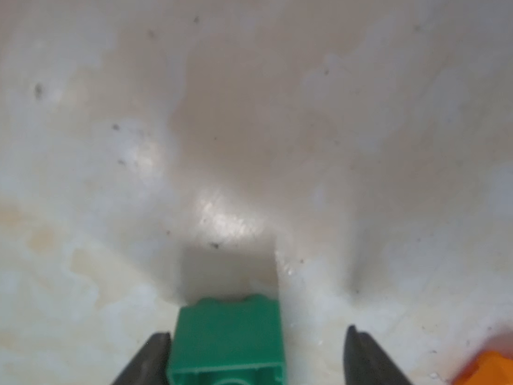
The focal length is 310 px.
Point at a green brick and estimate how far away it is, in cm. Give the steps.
Position in the image: (226, 372)
Edges: (168, 363), (285, 361)
Size in pixels = √((285 - 168)² + (363 - 361)²) = 117 px
Real size ≈ 3.1 cm
Distance from the camera = focal length × real size / size in pixels = 310 × 3.1 / 117 = 8.2 cm
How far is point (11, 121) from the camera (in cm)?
7.4
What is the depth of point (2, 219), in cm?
8.6
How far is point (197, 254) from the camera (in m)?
0.093
